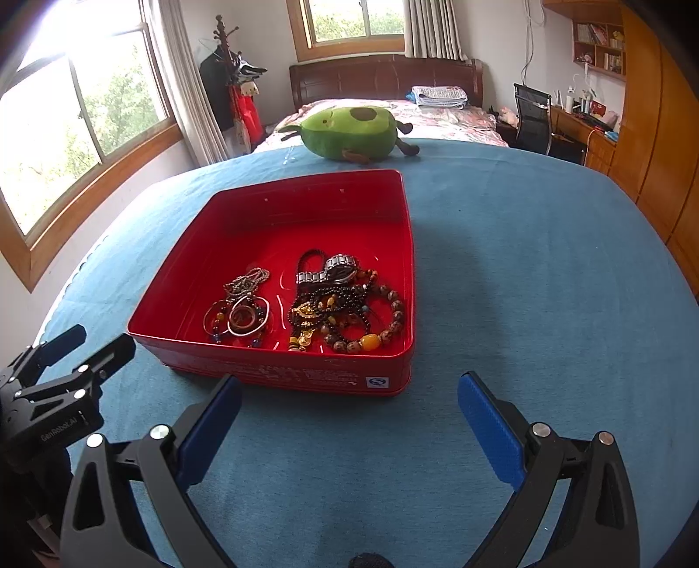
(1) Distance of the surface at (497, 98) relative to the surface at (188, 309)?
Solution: 115.6in
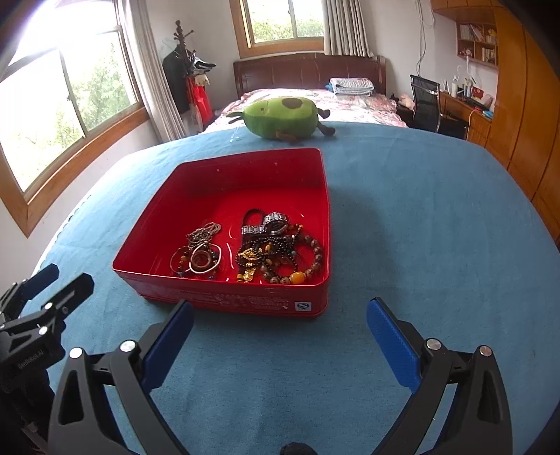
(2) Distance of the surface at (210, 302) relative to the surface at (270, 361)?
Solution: 3.3in
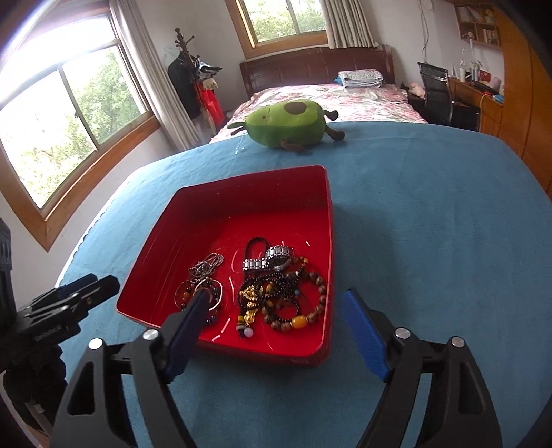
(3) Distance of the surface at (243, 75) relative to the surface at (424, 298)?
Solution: 111.4in
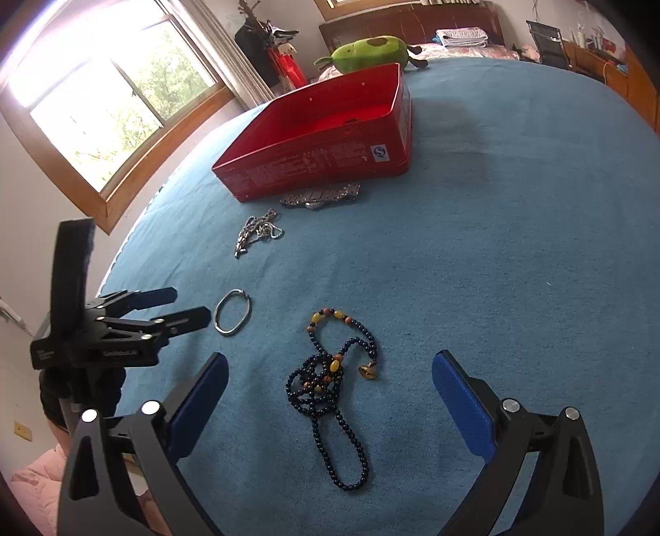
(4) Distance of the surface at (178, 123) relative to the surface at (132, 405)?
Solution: 71.1in
